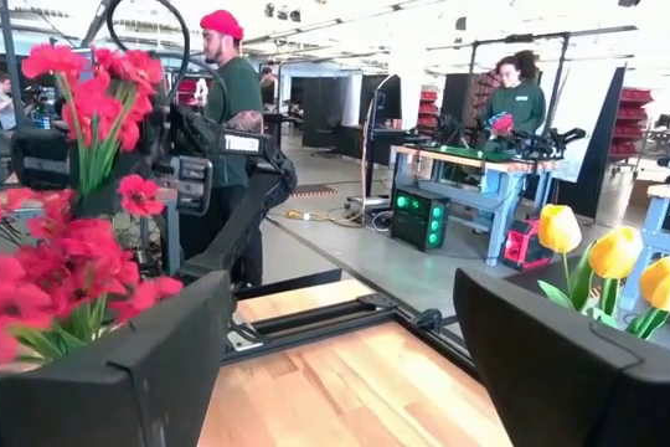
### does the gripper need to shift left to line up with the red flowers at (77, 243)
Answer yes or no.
Yes.

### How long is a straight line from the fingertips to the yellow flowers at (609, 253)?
331 mm.

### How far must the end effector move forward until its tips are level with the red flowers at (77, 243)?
191 mm.

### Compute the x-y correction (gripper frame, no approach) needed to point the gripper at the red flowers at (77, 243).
Left by 183 mm, then down by 71 mm.

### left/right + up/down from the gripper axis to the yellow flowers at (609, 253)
Right by 248 mm, then down by 85 mm.

